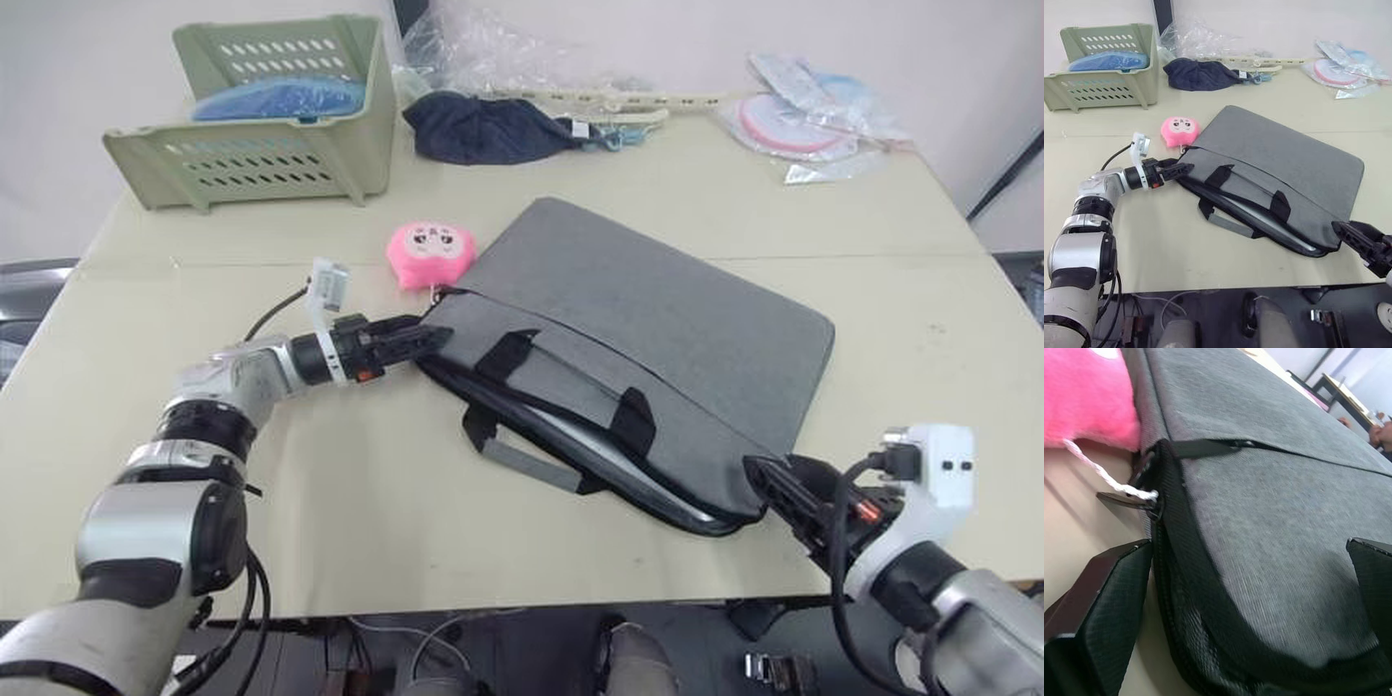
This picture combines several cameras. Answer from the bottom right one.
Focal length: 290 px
camera-to-surface at (1047, 444) distance: 10.7cm
the surface at (1072, 550) z-depth: 10.2cm
depth of the surface at (1239, 421): 14.6cm
the surface at (1089, 415) distance from lens: 11.8cm
foreground pick, the surface at (1102, 683) vs the surface at (1126, 467): the surface at (1102, 683)
distance from camera to the surface at (1174, 633): 8.9cm
